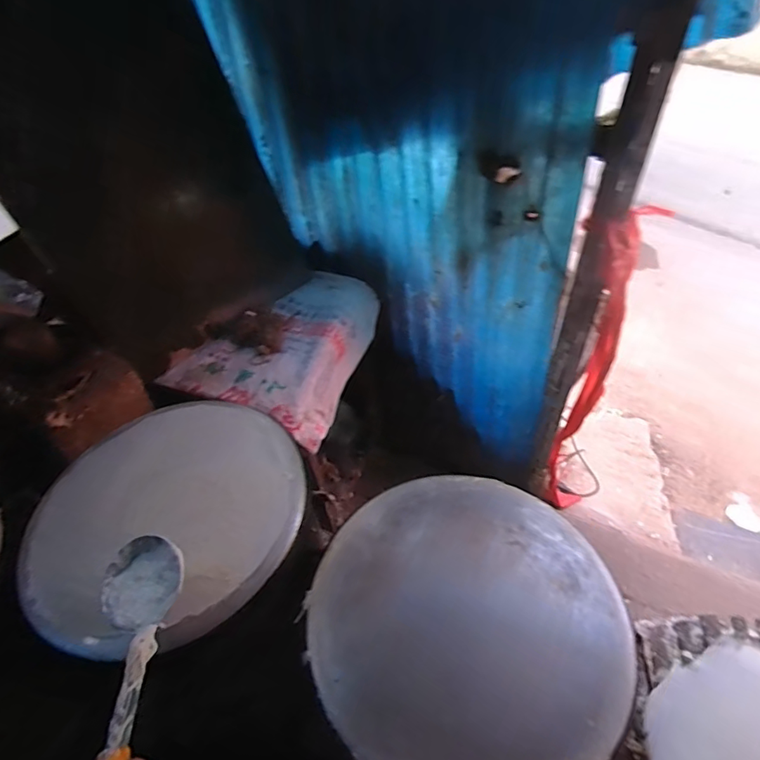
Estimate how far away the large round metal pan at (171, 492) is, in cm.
67.0
